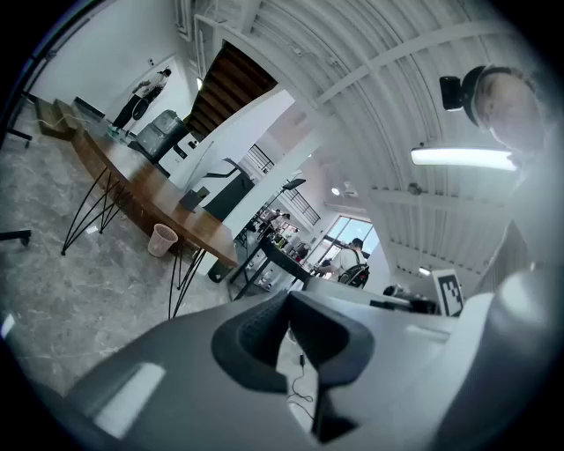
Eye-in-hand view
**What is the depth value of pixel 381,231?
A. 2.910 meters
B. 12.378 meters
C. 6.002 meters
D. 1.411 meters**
A. 2.910 meters

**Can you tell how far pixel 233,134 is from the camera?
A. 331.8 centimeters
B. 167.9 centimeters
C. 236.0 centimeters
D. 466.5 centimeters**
B. 167.9 centimeters

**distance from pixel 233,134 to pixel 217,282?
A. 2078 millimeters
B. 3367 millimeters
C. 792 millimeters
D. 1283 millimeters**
A. 2078 millimeters

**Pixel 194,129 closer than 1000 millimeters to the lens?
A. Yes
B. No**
B. No

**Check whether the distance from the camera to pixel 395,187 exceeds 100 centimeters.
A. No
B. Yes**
B. Yes

